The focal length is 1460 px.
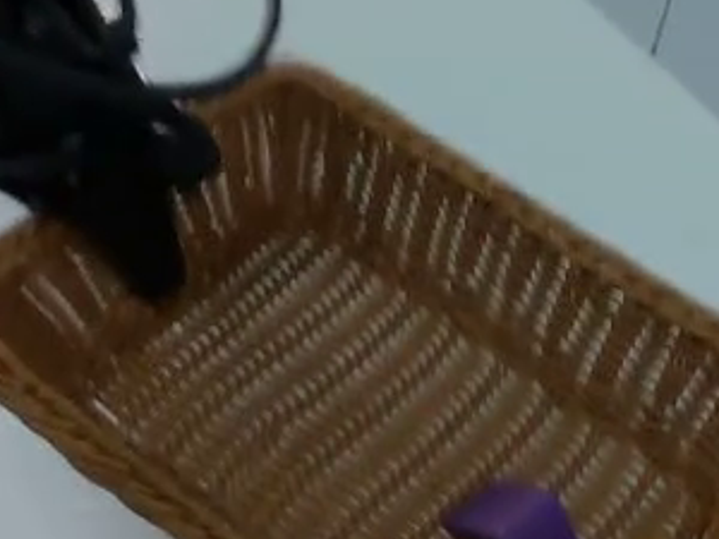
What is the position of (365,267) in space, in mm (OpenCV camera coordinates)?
(3, -1, 762)

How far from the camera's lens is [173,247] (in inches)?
24.52

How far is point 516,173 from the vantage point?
85.4cm

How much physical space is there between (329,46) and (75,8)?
0.393m

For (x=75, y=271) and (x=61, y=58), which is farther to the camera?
(x=75, y=271)

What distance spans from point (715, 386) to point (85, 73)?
30.2 cm

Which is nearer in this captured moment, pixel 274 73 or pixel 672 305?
pixel 672 305

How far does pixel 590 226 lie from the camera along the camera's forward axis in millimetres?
828

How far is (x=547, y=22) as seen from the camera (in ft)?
3.208

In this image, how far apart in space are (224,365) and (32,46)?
221 millimetres

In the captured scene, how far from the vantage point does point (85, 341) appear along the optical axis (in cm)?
66.0

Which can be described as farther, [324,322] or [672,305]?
[324,322]

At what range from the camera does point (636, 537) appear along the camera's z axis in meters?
0.654

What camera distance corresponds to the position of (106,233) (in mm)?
585

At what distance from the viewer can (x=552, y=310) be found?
693 mm

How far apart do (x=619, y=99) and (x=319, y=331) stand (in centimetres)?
30.2

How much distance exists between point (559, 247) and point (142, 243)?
194 mm

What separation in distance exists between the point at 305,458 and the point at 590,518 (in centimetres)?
13.4

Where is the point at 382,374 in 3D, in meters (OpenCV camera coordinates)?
(0.011, 0.052, 0.711)

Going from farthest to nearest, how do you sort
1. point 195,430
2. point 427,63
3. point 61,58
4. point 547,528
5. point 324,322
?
1. point 427,63
2. point 324,322
3. point 195,430
4. point 547,528
5. point 61,58

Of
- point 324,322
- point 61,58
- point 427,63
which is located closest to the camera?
point 61,58

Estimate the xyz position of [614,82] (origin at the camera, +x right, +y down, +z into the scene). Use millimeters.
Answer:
(163, -120, 937)

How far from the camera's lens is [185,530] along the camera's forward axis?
0.557 metres
